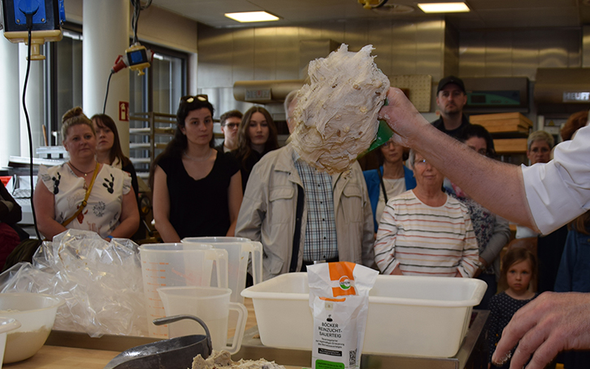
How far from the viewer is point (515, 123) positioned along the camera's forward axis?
6561mm

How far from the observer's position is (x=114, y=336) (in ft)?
4.95

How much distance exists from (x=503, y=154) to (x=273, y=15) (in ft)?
9.81

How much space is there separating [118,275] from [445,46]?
20.1 ft

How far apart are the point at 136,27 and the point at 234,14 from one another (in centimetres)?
395

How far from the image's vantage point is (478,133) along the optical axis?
10.9ft

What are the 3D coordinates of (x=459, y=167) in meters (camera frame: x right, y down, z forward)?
(0.36, -0.04, 1.40)

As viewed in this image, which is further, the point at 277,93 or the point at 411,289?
the point at 277,93

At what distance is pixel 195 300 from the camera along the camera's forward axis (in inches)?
54.2

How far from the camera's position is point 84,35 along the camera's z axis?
5911 millimetres

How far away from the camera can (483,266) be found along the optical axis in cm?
301

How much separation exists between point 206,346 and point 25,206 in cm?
398

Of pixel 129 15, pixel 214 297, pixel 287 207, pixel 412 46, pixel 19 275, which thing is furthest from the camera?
pixel 412 46

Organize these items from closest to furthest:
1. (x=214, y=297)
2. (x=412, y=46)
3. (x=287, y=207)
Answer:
(x=214, y=297)
(x=287, y=207)
(x=412, y=46)

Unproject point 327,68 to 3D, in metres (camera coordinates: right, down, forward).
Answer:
(0.07, -0.23, 1.31)

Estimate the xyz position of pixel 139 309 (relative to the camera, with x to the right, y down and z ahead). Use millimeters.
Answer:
(-379, 307, 1631)

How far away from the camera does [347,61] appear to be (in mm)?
1305

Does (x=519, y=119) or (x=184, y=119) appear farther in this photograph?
(x=519, y=119)

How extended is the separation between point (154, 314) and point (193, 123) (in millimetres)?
1802

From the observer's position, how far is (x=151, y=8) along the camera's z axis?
7120mm

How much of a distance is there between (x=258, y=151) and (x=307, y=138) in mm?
2381

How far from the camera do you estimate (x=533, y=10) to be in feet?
21.9
